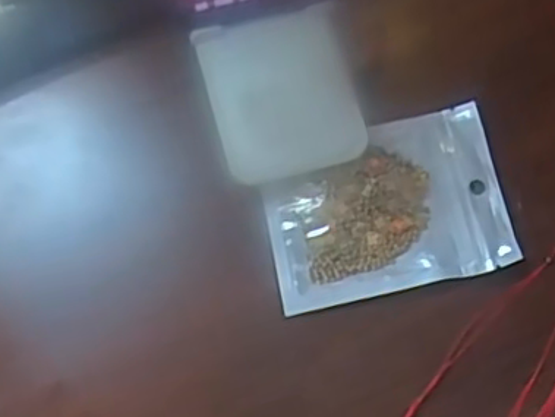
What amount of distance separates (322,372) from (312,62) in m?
0.148

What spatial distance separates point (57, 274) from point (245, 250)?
0.083 m

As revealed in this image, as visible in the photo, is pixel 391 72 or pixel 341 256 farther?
pixel 391 72

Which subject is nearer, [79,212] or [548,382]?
[548,382]

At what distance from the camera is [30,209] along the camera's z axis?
40.3cm

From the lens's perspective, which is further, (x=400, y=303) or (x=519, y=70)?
(x=519, y=70)

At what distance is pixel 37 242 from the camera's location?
39.6 cm

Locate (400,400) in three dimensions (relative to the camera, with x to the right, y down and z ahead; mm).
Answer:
(52, 81, 351)

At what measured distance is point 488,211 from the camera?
1.252 ft

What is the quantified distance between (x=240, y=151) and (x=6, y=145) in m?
0.111

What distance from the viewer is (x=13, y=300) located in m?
0.385

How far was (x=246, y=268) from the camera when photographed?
0.382 meters

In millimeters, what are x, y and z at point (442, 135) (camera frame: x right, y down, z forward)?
(78, -34, 398)

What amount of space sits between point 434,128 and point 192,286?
13.4 centimetres

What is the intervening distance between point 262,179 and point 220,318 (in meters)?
0.067

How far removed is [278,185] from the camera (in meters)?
0.394

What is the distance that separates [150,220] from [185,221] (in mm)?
16

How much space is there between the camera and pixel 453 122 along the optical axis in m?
0.399

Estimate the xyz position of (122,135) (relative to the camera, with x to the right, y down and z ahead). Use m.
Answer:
(-0.072, -0.034, 0.416)

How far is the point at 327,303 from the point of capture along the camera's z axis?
0.372 m

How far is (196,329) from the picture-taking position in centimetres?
37.4
